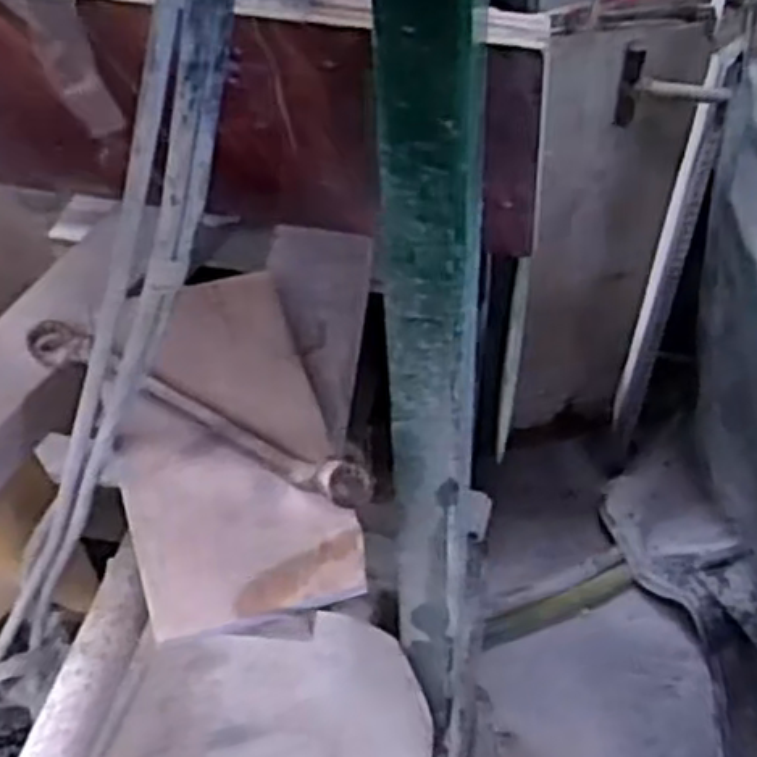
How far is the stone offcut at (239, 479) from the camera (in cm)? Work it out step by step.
Endpoints: (187, 286), (267, 618)
Real span ≈ 20.8 cm
Span in the image = sqrt((267 - 187)^2 + (618 - 286)^2) = 342 px
Focal length ≈ 1030 px
Distance from the camera = focal length * real span / span in the image = 1030 * 20.8 / 342 = 62.6 cm
